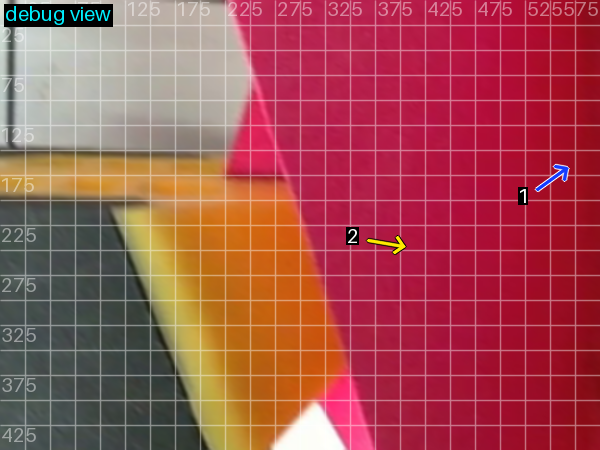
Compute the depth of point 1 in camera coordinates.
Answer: The camera is 96 mm from point 1.
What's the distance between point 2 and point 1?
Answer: Roughly 24 mm.
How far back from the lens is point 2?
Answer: Estimated at 84 mm.
